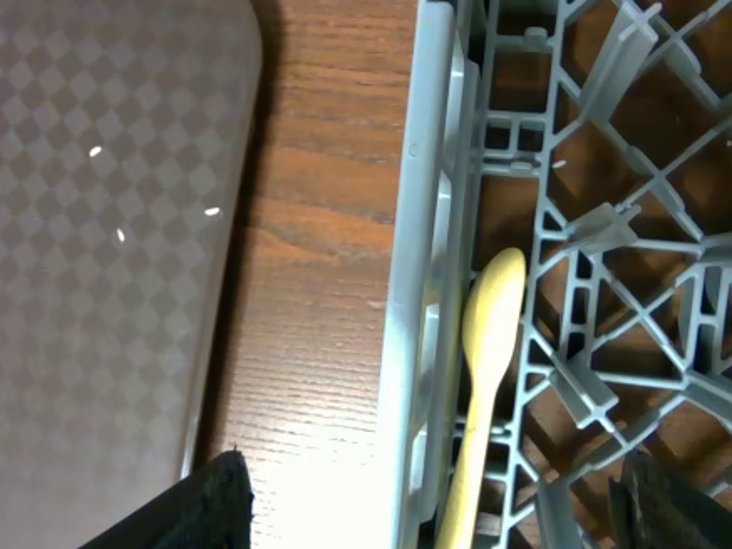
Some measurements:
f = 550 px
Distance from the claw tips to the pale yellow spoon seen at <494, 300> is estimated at 5 in.
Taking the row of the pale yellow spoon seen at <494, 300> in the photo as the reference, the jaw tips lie below it.
